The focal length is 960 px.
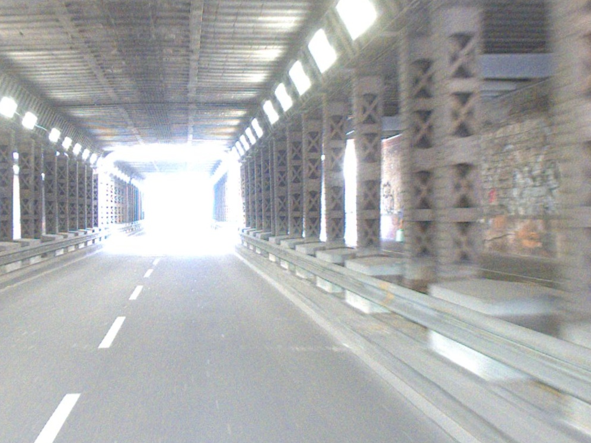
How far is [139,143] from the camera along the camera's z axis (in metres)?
46.6

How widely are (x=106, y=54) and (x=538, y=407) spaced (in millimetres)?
15308

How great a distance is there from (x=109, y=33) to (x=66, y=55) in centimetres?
248

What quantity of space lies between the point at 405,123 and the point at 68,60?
35.6ft

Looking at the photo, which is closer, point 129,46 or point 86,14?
point 86,14

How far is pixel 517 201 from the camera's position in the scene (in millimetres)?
26956

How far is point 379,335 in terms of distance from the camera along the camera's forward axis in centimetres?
1094

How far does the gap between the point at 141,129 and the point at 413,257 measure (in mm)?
27915

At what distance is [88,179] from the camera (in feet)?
155

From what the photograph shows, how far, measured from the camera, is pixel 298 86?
21.6 m

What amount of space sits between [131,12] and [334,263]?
212 inches

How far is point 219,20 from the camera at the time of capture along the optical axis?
1688 centimetres

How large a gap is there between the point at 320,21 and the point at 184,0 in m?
2.89

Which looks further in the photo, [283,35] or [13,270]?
[13,270]

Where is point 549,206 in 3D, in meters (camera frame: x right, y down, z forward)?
(6.33, -0.35, 24.67)

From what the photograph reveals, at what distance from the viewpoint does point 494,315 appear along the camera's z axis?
780 cm

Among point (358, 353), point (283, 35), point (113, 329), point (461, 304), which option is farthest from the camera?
point (283, 35)

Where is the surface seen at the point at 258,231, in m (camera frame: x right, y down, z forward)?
(-1.37, 0.34, 35.48)

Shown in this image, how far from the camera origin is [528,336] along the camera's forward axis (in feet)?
22.6

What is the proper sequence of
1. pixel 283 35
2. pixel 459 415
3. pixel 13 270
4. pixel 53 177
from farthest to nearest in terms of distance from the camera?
1. pixel 53 177
2. pixel 13 270
3. pixel 283 35
4. pixel 459 415

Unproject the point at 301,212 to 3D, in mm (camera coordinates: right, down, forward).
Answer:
(158, -215, 25906)

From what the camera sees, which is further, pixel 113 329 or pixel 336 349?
pixel 113 329

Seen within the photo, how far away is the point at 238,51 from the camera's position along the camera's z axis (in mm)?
20016
